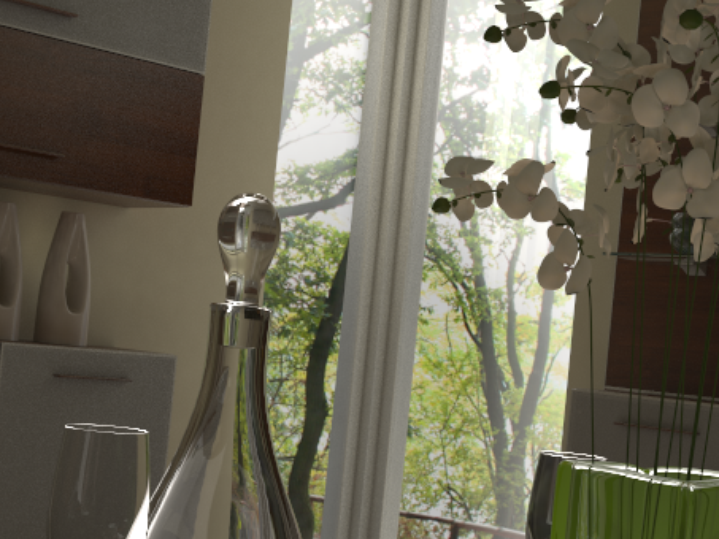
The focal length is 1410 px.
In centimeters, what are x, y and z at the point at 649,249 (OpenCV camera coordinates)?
(88, -6, 426)

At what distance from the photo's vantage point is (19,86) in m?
3.78

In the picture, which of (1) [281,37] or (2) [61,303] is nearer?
(2) [61,303]

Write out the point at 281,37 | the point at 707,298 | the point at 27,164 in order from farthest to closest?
the point at 281,37 > the point at 707,298 > the point at 27,164

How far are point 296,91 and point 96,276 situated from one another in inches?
43.6

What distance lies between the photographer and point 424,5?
5301 mm

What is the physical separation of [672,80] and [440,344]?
4.18 metres

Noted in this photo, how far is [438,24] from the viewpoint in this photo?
17.3ft

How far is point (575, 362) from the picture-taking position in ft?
14.7

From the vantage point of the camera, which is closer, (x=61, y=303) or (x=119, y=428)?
(x=119, y=428)

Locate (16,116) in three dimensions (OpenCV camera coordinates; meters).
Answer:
(-0.92, -0.41, 3.77)

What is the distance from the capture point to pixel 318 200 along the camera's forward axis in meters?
5.10

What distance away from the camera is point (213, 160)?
464 cm

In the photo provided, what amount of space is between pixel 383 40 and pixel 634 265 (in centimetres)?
150

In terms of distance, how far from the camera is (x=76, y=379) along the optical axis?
154 inches

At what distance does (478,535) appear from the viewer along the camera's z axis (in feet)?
15.9

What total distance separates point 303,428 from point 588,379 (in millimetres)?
1154

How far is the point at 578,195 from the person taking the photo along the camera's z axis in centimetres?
469

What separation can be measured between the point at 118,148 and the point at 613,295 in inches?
61.6

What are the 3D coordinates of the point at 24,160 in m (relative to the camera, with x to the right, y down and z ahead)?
(-0.90, -0.29, 3.79)

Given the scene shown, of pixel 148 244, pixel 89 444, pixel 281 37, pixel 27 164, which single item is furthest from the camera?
pixel 281 37

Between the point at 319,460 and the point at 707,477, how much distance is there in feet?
13.7

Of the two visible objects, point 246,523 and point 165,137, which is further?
point 165,137
